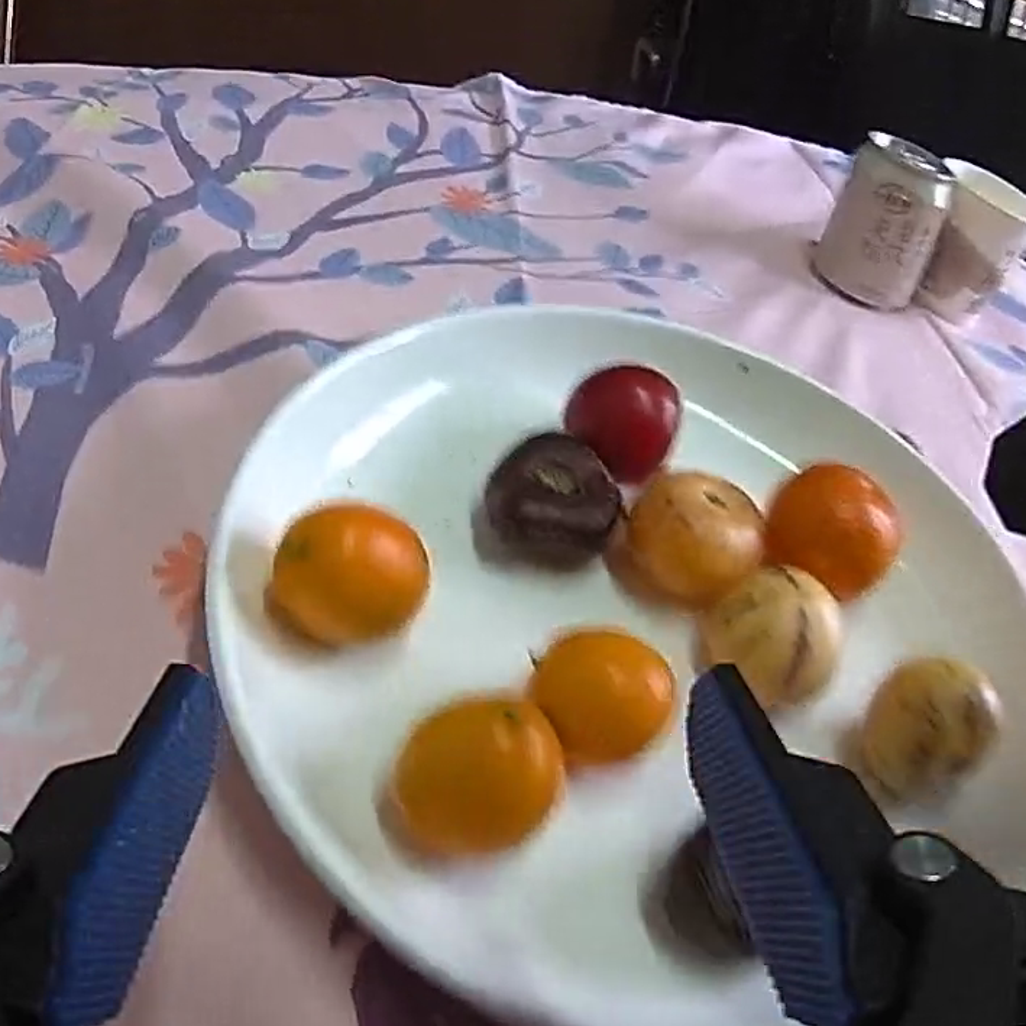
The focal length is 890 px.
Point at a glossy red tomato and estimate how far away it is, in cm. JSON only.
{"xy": [627, 411], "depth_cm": 27.6}
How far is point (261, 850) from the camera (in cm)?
19.0
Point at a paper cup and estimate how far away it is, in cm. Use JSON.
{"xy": [989, 227], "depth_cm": 43.4}
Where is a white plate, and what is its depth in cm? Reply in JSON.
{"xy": [539, 934], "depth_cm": 17.7}
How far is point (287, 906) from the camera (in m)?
0.181
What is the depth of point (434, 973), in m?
0.148
